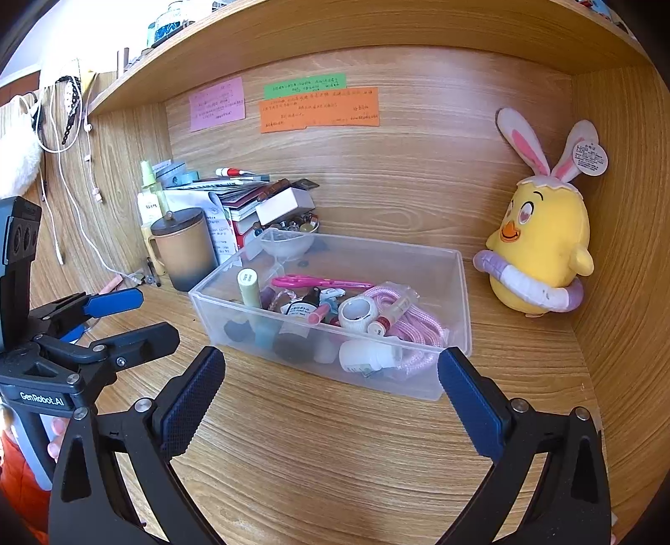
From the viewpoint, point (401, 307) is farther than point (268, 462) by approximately 11.5 cm.
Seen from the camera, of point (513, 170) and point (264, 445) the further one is point (513, 170).
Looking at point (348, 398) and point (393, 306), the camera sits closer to point (348, 398).
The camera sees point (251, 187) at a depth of 39.2 cm.
